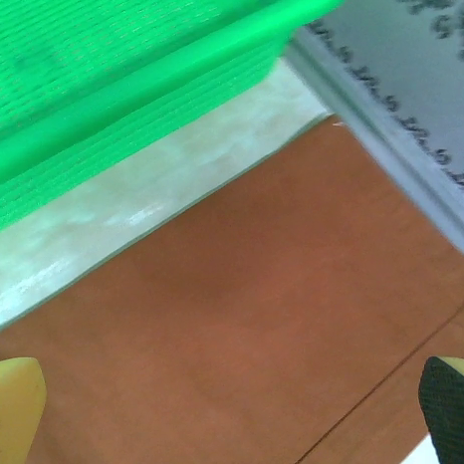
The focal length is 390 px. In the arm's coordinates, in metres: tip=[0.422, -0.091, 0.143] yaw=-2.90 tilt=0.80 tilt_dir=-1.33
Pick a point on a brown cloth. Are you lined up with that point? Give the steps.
Brown cloth: pixel (265, 330)
Where the gripper would land if lowered vertically: (234, 373)
Error right in the image ~ 0.018 m
Error up in the image ~ 0.024 m
Image right, in the arm's axes = (cos(yaw), sin(yaw)) = (cos(-2.90), sin(-2.90)) = (-0.971, -0.239)
Image up, in the arm's axes = (-sin(yaw), cos(yaw)) = (0.239, -0.971)
Move = error right * image right + error up * image up = 0.018 * (-0.971, -0.239) + 0.024 * (0.239, -0.971) = (-0.012, -0.028) m
Target = tip + move = (0.422, -0.091) + (-0.012, -0.028) = (0.410, -0.119) m
Length of the move = sqrt((-0.012)**2 + (-0.028)**2) = 0.030 m
Lined up (within 0.02 m)? 0.030 >= 0.02, so no
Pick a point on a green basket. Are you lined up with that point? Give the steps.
Green basket: pixel (46, 83)
Where the gripper would land if lowered vertically: (234, 373)
Error right in the image ~ -0.130 m
Error up in the image ~ 0.191 m
Image right, in the arm's axes = (cos(yaw), sin(yaw)) = (cos(-2.90), sin(-2.90)) = (-0.971, -0.239)
Image up, in the arm's axes = (-sin(yaw), cos(yaw)) = (0.239, -0.971)
Move = error right * image right + error up * image up = -0.130 * (-0.971, -0.239) + 0.191 * (0.239, -0.971) = (0.172, -0.154) m
Target = tip + move = (0.422, -0.091) + (0.172, -0.154) = (0.594, -0.245) m
Length of the move = sqrt(0.172**2 + (-0.154)**2) = 0.231 m
Lined up (within 0.02 m)? 0.231 >= 0.02, so no
